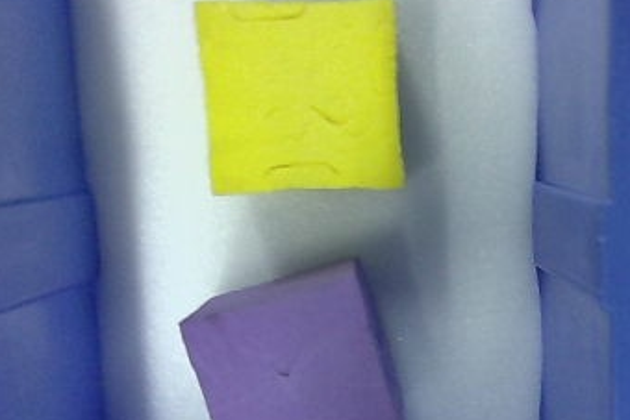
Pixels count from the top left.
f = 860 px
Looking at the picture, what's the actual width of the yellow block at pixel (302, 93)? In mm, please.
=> 57 millimetres
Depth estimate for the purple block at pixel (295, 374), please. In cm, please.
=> 27.2 centimetres
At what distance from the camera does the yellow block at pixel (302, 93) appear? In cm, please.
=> 25.9 centimetres
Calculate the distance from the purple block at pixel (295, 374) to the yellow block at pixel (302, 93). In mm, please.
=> 88 millimetres
